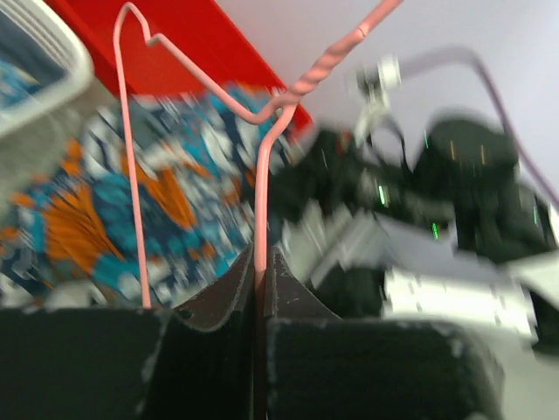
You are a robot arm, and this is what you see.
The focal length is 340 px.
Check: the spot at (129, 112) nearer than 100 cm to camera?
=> Yes.
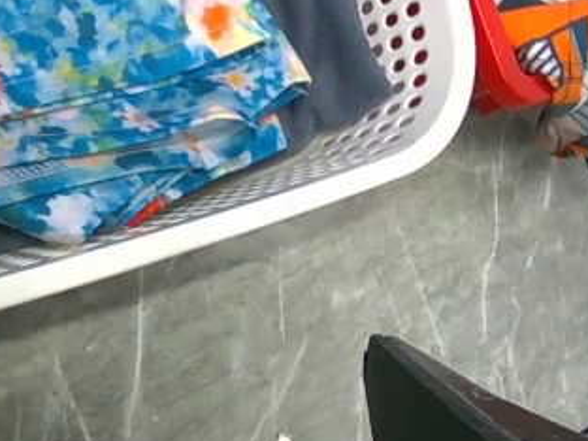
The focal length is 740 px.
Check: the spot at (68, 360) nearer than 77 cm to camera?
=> Yes.
